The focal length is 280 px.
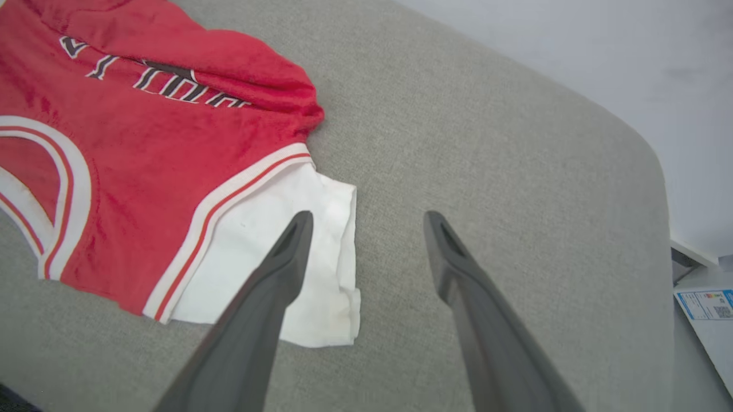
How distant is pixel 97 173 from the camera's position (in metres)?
0.197

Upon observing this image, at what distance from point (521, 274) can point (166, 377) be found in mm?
273

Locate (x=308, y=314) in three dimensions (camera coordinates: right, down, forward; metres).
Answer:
(-0.039, 0.076, 0.191)

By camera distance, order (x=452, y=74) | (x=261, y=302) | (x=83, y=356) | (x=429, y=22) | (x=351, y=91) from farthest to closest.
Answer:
(x=429, y=22) → (x=452, y=74) → (x=351, y=91) → (x=83, y=356) → (x=261, y=302)

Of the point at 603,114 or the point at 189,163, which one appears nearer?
the point at 189,163

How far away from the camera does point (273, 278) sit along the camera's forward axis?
0.253 feet

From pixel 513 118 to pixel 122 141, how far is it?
1.180ft

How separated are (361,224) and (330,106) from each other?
0.115m

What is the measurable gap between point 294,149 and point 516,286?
210 mm

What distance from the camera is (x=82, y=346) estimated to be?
17.4 cm

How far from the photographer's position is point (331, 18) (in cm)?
30.9

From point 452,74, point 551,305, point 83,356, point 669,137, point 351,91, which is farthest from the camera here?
point 669,137

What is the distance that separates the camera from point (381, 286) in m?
0.209

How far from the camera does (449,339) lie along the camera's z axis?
206mm

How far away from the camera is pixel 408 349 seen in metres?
0.200

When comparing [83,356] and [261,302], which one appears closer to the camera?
[261,302]

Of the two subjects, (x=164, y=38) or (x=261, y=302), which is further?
(x=164, y=38)

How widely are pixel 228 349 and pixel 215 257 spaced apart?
0.493 feet

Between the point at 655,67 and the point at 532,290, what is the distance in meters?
0.465

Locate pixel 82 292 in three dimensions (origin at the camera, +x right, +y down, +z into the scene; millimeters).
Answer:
(-194, 61, 182)

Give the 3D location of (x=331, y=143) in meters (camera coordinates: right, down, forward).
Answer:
(-0.029, -0.052, 0.242)

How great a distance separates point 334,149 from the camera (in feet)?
0.788

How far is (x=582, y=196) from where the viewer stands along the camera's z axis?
0.919 ft
